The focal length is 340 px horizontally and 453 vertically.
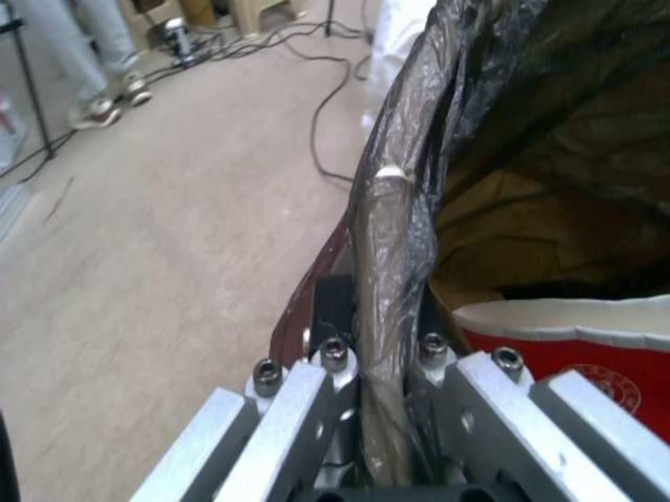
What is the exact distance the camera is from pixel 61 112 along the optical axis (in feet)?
4.813

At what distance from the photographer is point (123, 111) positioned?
1449 millimetres

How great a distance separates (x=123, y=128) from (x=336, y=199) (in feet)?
3.297

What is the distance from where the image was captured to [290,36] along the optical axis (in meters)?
1.630

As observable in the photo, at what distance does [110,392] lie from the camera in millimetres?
679

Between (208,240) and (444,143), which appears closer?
(444,143)

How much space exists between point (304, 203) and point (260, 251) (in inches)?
6.15

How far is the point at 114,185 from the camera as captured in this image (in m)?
1.121

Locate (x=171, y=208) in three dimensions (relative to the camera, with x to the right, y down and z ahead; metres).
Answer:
(-0.480, -0.100, 1.001)

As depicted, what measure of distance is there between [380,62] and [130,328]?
0.708 metres

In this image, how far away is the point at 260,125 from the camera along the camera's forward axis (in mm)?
1191

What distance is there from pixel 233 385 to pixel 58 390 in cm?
38.8

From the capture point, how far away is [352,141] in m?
1.031

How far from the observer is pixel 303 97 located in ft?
4.107

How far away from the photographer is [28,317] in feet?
2.746

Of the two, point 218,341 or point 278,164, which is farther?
point 278,164

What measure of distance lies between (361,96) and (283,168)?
364mm

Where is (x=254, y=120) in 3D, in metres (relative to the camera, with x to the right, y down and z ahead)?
(-0.283, -0.354, 1.212)

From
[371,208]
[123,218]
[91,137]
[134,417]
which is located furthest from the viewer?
[91,137]

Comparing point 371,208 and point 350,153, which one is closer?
point 371,208

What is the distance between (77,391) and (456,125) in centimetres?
84.2

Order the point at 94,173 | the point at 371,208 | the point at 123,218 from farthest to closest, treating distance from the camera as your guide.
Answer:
the point at 94,173 → the point at 123,218 → the point at 371,208

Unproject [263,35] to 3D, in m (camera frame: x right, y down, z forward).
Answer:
(-0.352, -0.814, 1.693)
